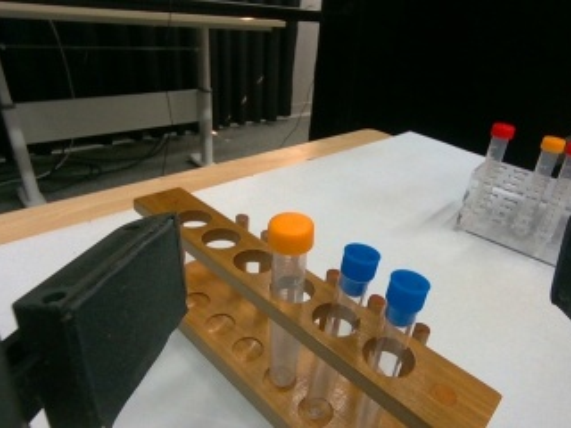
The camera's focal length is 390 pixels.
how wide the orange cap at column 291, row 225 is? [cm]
2.0 centimeters
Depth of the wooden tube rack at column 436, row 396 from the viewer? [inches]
6.0 inches
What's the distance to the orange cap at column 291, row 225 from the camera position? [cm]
17.6 centimeters
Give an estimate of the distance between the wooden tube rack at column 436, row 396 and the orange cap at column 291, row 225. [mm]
93 millimeters
